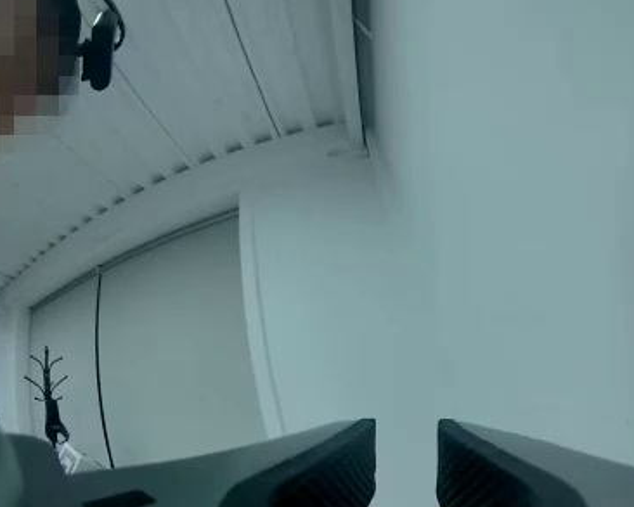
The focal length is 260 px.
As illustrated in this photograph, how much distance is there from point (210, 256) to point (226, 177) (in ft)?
1.787

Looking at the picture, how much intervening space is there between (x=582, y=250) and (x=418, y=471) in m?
1.269

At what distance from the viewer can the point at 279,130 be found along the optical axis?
1867 mm

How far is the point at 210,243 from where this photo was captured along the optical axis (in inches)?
76.38

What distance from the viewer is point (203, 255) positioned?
191.5 cm

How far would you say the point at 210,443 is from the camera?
1.388 meters

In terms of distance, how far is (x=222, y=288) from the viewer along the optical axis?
5.783 ft

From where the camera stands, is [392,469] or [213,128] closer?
[392,469]

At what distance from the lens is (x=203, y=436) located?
141.6 cm

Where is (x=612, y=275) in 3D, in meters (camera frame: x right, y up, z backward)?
(0.361, -0.013, -0.192)

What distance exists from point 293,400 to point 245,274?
0.752 meters

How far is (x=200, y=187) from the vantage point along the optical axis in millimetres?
1914

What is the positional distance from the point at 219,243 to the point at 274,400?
1.132m

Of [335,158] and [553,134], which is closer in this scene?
[553,134]

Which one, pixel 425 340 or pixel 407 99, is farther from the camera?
pixel 425 340

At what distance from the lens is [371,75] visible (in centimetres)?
143.4

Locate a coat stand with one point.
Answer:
(45, 391)

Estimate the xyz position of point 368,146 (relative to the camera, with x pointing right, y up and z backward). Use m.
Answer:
(0.313, 0.737, -1.749)
